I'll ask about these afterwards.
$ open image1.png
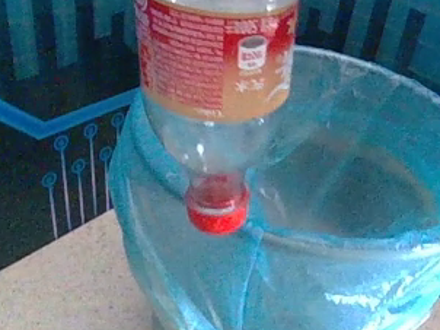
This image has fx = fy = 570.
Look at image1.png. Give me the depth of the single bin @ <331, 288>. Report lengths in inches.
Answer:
12.3 in
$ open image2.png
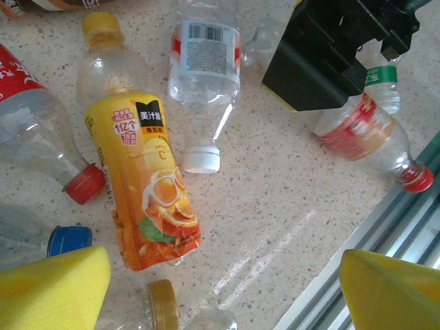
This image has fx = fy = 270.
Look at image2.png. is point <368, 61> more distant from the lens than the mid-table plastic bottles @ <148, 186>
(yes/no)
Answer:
yes
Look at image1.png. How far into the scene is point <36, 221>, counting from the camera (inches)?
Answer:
25.6 in
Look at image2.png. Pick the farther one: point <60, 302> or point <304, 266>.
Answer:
point <304, 266>
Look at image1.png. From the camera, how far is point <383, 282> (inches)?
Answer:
12.4 in
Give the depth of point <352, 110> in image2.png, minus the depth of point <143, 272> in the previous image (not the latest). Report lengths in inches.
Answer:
-4.6 in
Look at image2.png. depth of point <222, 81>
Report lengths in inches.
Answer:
8.5 in
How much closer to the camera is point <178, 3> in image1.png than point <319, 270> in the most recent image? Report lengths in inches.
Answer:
3.7 in
